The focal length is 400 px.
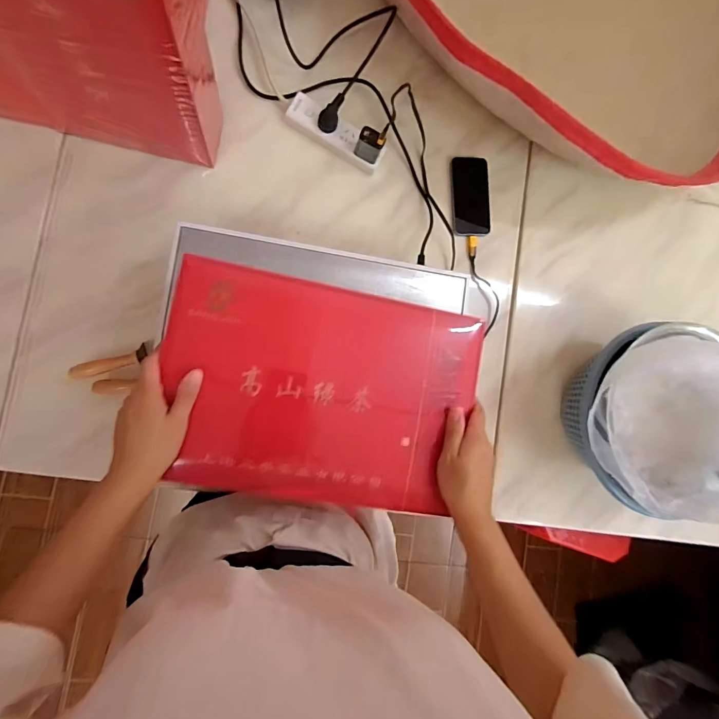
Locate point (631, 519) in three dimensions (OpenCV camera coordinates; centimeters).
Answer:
(51.2, 29.9, 77.8)

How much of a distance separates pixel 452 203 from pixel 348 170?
0.660 ft

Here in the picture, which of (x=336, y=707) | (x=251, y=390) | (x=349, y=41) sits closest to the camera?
(x=336, y=707)

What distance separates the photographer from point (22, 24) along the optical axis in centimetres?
42.7

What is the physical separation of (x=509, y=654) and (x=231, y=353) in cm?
40.0

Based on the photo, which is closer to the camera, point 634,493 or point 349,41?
point 634,493

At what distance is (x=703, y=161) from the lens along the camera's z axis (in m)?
0.759

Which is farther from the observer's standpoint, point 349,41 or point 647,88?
point 647,88

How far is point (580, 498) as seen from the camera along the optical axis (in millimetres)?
760

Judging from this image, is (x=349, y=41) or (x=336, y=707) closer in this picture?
(x=336, y=707)

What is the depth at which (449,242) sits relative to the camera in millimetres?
701

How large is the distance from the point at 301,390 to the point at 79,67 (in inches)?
20.53

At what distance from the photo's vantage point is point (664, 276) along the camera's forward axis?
2.636 ft

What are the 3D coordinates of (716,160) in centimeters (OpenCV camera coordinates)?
(66.8, -37.5, 75.1)

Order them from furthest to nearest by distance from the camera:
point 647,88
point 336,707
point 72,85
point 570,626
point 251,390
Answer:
point 570,626 → point 647,88 → point 72,85 → point 251,390 → point 336,707

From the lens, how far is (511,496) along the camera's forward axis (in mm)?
740

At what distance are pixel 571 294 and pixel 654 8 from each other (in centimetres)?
58.7

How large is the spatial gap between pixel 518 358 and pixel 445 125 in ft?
1.475

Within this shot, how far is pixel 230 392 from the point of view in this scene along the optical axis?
42.1cm

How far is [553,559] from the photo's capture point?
1575mm

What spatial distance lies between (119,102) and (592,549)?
1395 millimetres

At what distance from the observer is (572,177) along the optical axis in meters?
0.754

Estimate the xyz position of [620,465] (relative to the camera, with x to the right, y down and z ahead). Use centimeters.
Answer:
(38.5, 15.5, 60.6)
